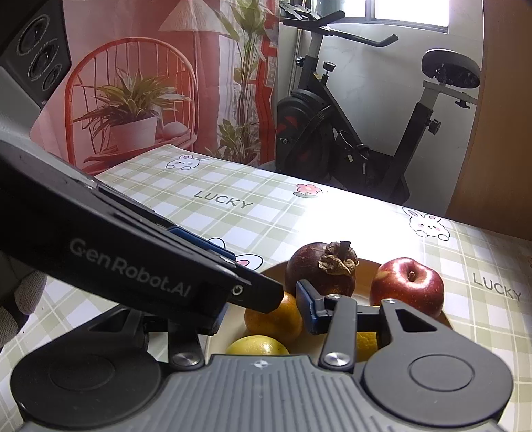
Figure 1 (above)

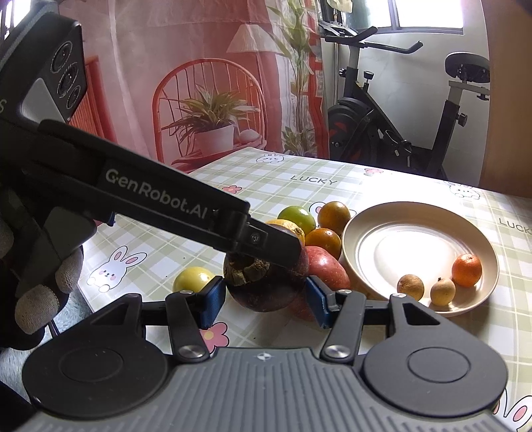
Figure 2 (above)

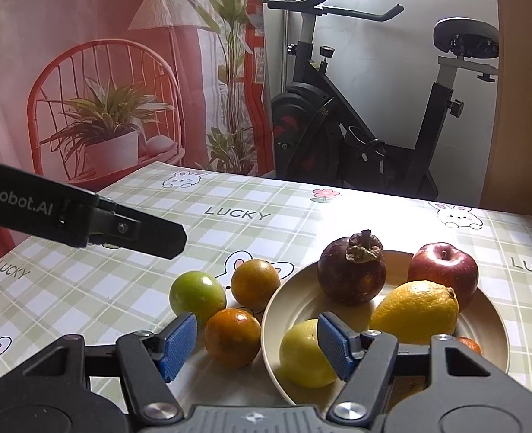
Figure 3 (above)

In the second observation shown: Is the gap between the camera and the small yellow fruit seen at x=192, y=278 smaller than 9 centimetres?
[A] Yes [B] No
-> [B]
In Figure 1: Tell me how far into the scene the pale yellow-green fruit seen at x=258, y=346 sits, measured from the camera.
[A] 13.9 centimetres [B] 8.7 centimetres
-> [A]
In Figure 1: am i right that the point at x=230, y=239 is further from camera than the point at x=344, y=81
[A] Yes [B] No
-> [B]
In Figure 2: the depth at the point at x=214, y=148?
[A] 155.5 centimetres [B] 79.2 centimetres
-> [B]
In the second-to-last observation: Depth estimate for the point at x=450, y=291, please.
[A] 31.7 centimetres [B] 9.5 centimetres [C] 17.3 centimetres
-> [C]
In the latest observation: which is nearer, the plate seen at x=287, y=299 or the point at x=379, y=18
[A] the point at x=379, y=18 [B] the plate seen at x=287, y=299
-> [B]
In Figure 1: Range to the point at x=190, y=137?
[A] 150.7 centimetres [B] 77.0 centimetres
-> [B]
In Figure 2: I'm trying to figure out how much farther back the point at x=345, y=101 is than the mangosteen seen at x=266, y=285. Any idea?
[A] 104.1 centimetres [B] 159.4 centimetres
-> [A]
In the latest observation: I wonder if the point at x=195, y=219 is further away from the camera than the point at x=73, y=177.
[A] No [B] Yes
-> [A]
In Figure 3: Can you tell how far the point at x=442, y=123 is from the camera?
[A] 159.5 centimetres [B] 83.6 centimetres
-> [B]
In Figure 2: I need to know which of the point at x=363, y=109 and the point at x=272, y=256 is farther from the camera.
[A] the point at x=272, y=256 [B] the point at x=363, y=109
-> [B]
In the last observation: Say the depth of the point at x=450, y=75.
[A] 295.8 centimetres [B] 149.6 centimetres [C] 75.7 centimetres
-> [C]
